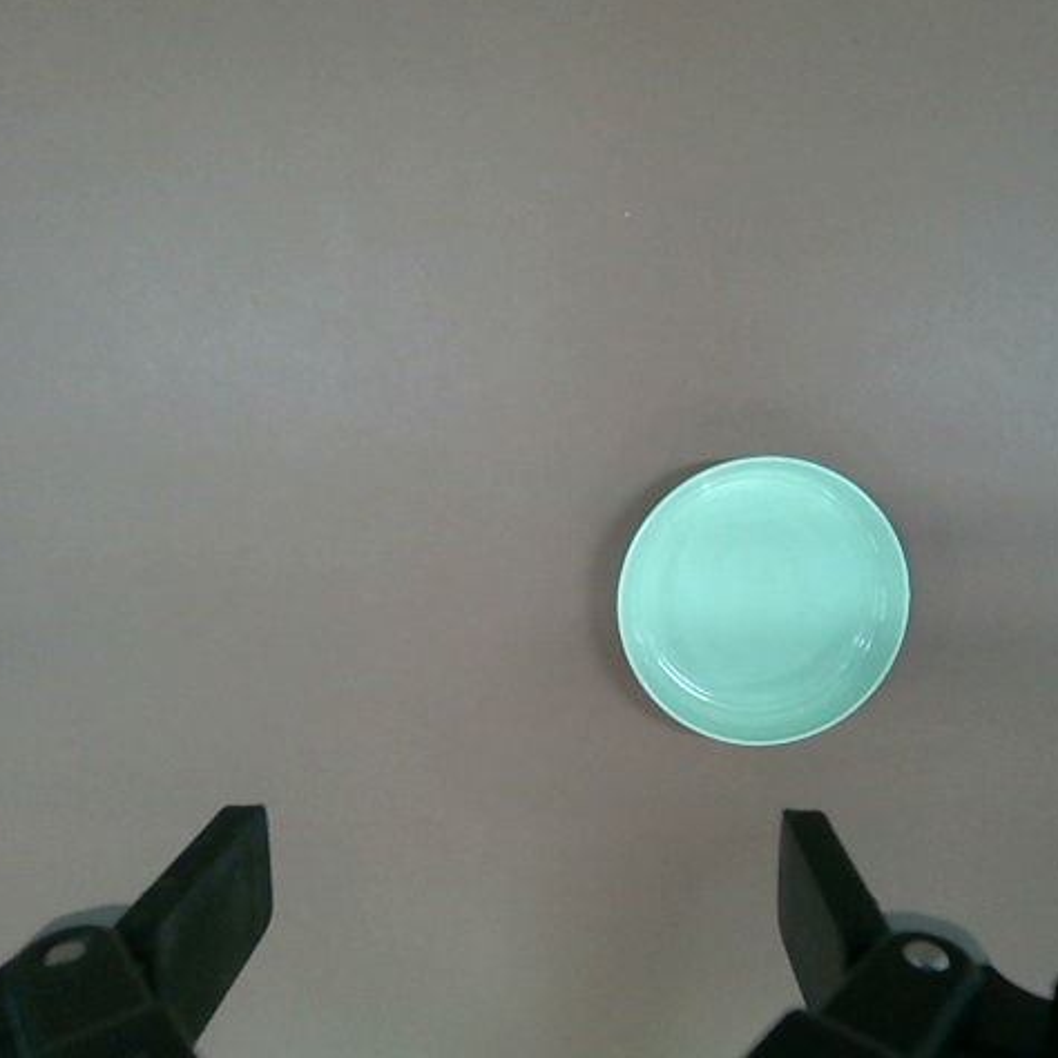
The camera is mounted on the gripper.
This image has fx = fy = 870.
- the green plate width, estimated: 0.20 metres
